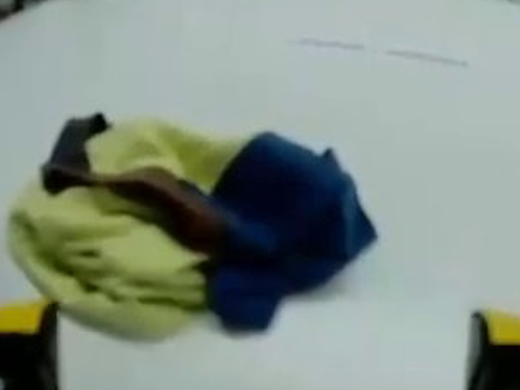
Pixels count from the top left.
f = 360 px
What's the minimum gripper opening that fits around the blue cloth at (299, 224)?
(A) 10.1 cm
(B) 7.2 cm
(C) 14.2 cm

A

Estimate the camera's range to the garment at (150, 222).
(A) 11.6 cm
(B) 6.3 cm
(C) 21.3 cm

C

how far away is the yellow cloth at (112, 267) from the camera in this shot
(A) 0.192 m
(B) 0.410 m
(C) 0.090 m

A

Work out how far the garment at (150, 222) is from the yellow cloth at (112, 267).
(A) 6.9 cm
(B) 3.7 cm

B

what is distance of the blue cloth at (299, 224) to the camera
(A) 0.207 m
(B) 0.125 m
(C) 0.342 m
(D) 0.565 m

A

